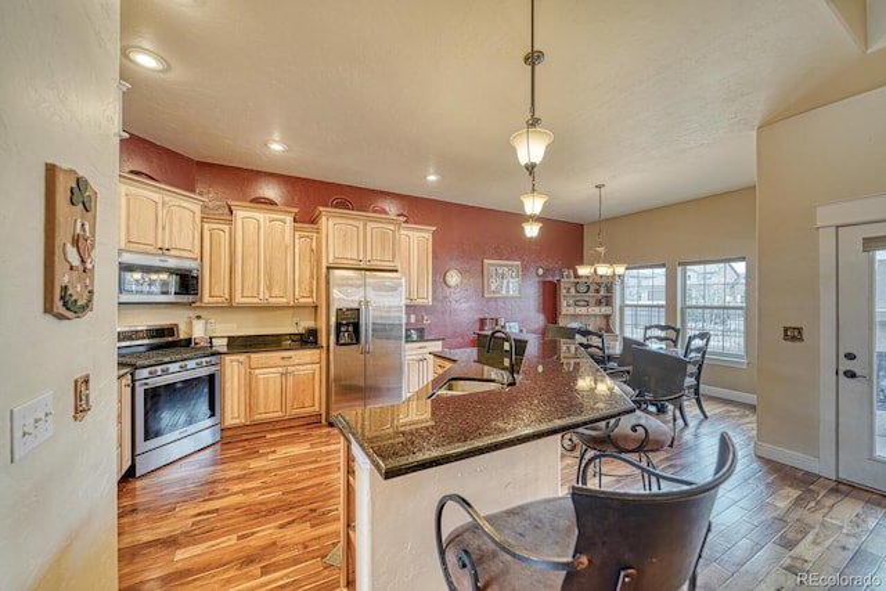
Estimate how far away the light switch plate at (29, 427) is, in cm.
83.6
